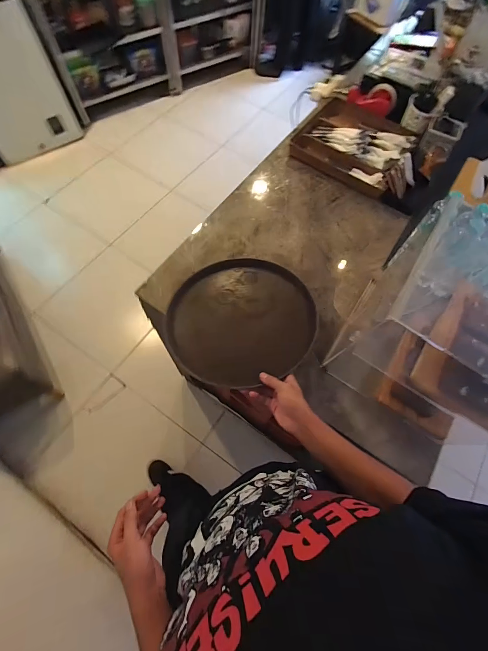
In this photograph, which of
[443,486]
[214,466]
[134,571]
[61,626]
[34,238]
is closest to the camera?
[134,571]

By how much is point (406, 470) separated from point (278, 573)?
51.3 cm

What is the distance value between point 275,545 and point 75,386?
1536 mm

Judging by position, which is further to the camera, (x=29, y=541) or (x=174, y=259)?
(x=29, y=541)

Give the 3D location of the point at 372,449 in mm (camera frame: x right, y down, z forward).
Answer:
(285, 275, 666)

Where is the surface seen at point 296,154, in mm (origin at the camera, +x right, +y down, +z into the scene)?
(175, -567, 1003)

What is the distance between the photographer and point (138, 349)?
5.523 feet

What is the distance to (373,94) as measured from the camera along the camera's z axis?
1.055 m

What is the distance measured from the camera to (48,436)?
55.33 inches

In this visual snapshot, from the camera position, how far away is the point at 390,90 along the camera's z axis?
102.8 centimetres

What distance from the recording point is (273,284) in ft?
2.412

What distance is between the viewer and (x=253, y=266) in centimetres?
78.1

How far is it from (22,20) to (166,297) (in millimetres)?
2199

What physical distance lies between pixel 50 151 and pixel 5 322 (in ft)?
5.370

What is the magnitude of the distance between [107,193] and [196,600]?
2.651 meters

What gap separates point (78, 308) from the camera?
1861 mm

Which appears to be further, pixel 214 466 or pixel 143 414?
pixel 143 414

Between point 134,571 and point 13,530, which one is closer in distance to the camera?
point 134,571

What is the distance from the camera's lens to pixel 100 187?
2326 millimetres

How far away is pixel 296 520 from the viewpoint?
0.944ft

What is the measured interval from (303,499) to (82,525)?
1.391 m

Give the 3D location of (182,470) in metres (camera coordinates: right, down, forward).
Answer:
(-0.286, 0.679, 1.408)

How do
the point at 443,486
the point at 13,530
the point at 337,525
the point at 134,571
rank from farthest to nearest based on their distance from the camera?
the point at 443,486 > the point at 13,530 > the point at 134,571 > the point at 337,525
